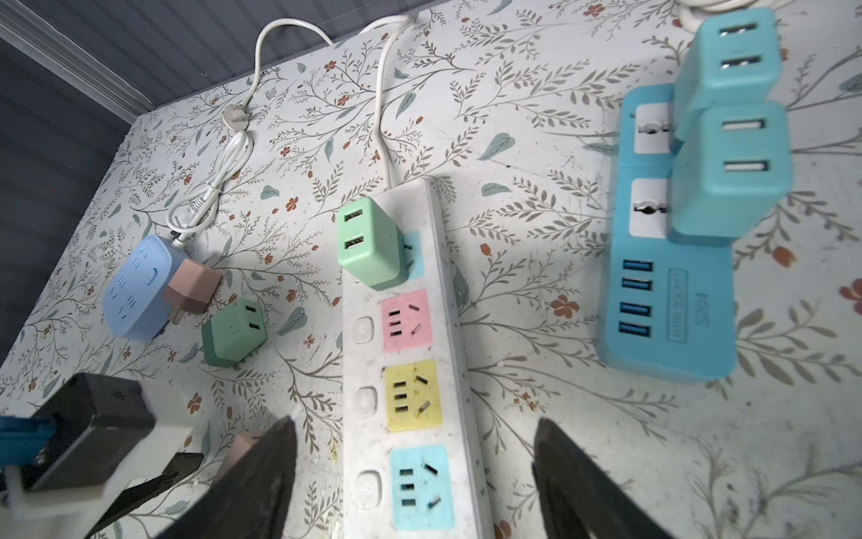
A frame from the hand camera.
<question>Say someone nudges the green plug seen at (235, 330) straight toward the middle of the picture. Would it slide right or left? Return JSON.</question>
<answer>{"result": "right"}</answer>
<question>If the gripper were lined up over the white power strip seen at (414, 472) but meant to reach the teal socket block seen at (732, 66), which way should it shift in the image, left or right? Return JSON.</question>
<answer>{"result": "right"}</answer>
<question>If you stood where the camera is, facing the same way, which way, left or right, would you turn your head to look straight at the green plug? Return JSON.</question>
<answer>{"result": "left"}</answer>
<question>In which direction, rightward or leftward from the camera, would a sideways sweep of the teal socket block seen at (732, 66) bring it into contact with the white power strip? Return JSON.</question>
<answer>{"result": "leftward"}</answer>
<question>If they were matching objects, which would take up fewer pixels in this wrist-camera shot, the green plug or the white power strip? Return JSON.</question>
<answer>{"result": "the green plug"}</answer>
<question>Calling sorted(objects, key=lambda o: o.y) on pixel coordinates with y pointing down, which is last, the white power strip or the green plug? Return JSON.</question>
<answer>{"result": "the white power strip"}</answer>
